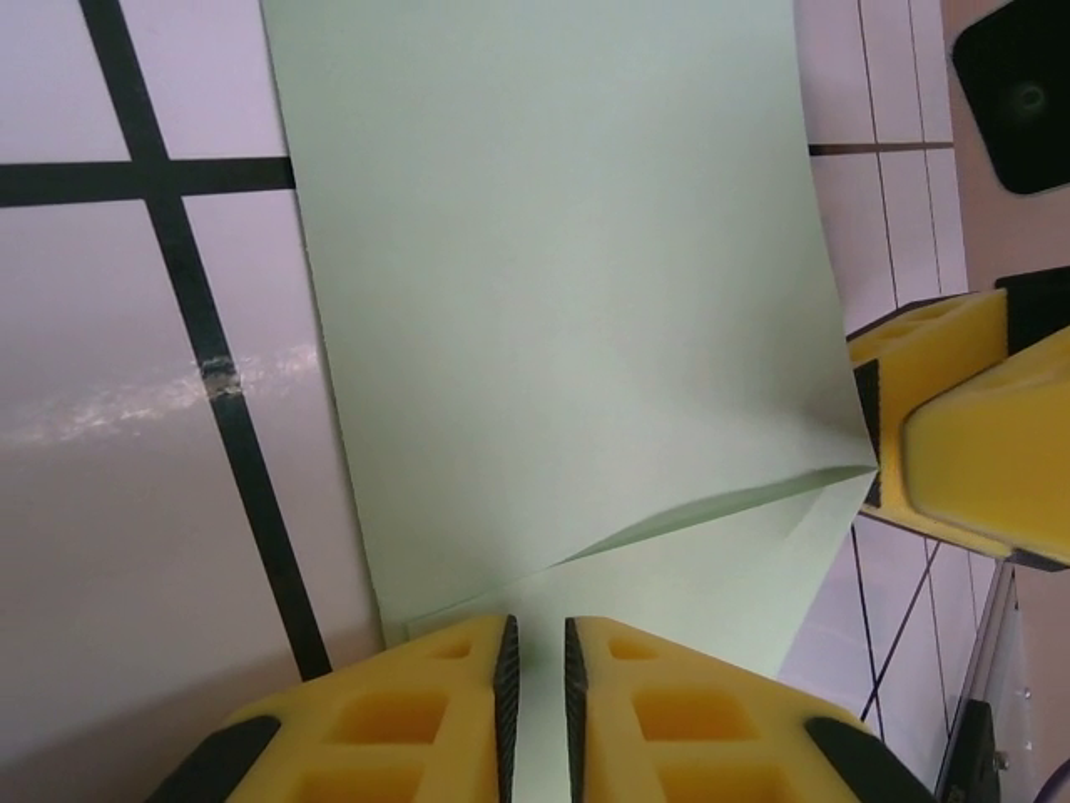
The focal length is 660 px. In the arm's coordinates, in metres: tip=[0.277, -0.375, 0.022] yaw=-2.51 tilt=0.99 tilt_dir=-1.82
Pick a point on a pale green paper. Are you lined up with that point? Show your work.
Pale green paper: at (577, 301)
Going straight down, the gripper lands at: (477, 631)
Gap right in the image ≈ 0.023 m
Gap up in the image ≈ 0.055 m
Image right, in the arm's axes = (cos(yaw), sin(yaw)) = (cos(-2.51), sin(-2.51)) = (-0.807, -0.590)
Image up, in the arm's axes = (-sin(yaw), cos(yaw)) = (0.590, -0.807)
Move = gap right · image right + gap up · image up = 0.023 · (-0.807, -0.590) + 0.055 · (0.590, -0.807) = (0.014, -0.058) m
New position = tip + move = (0.277, -0.375) + (0.014, -0.058) = (0.291, -0.433) m
Distance to move = √(0.014² + (-0.058)²) = 0.060 m
Lined up (within 0.02 m)? 0.060 ≥ 0.02, so no
